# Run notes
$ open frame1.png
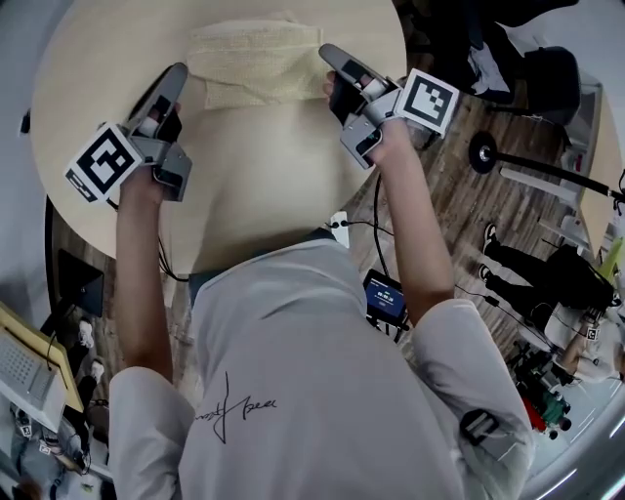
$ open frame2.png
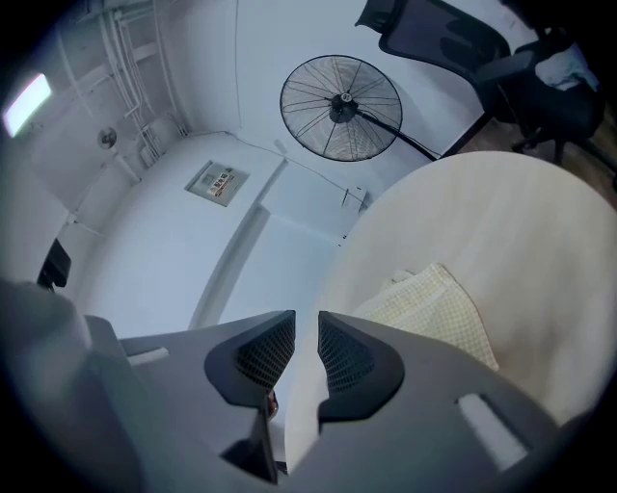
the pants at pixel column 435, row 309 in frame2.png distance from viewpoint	16 cm
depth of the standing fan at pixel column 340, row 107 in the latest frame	69 cm
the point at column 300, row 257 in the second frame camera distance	128 cm
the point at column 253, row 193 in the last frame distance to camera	124 cm
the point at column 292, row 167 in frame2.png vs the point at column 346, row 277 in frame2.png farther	The point at column 292, row 167 in frame2.png
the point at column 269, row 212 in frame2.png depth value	135 cm
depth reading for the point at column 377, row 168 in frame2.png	130 cm
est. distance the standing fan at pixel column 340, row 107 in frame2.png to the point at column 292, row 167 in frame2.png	88 cm
